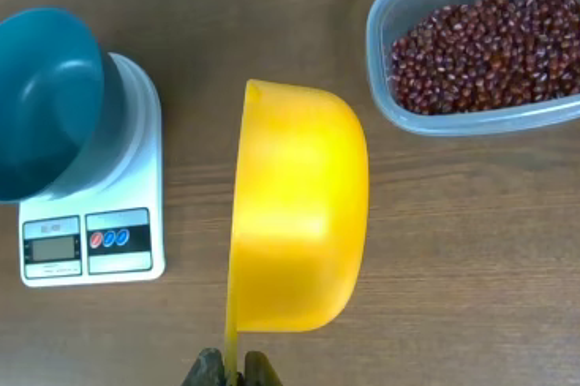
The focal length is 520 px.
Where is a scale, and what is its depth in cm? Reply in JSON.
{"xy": [90, 230], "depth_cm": 47.0}
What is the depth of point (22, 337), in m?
0.497
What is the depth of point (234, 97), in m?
0.467
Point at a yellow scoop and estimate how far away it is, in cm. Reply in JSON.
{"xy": [301, 163], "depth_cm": 10.1}
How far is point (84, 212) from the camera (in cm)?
47.4
